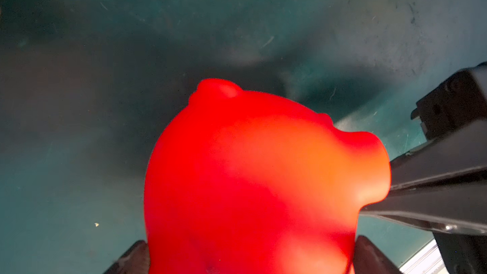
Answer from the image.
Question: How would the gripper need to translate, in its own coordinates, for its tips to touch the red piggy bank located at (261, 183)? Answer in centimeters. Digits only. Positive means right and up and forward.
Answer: 0.4, 2.6, 0.0

